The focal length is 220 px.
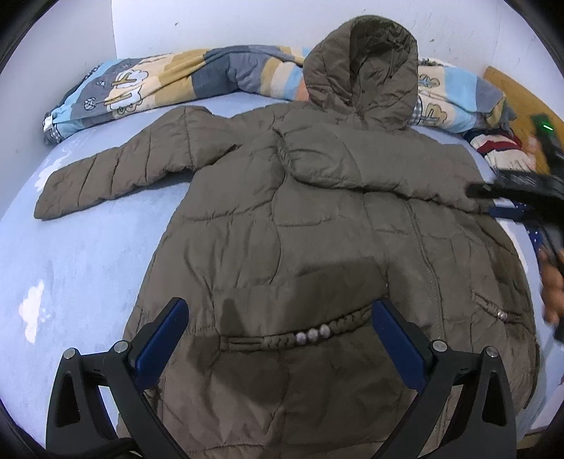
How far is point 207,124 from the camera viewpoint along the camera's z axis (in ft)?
0.895

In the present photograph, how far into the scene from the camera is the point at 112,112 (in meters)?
0.399

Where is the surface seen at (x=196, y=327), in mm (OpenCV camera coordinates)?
(-64, 69, 146)

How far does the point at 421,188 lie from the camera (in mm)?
228

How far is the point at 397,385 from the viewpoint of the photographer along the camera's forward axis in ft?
0.376

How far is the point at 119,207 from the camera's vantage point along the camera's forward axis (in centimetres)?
23.6

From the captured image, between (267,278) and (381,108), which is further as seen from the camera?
(381,108)

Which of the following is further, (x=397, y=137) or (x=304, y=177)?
(x=397, y=137)

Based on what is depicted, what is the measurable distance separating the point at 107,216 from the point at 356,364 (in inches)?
12.93

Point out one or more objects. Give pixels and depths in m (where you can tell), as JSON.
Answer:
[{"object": "olive-brown quilted hooded coat", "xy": [317, 247], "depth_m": 0.185}, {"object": "pale blue bed", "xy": [78, 268]}, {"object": "brown quilted hooded coat", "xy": [282, 226], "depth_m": 0.197}]

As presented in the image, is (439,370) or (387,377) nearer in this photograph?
(439,370)

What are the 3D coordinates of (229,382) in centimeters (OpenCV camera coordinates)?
(-3.7, 10.5, 12.8)

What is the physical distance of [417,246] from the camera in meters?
0.190

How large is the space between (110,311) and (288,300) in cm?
17.9

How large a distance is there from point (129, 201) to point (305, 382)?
29.2cm

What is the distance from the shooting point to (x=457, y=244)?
0.651 feet

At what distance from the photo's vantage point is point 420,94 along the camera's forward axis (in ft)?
1.345

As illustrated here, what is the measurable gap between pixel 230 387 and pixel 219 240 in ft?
0.391
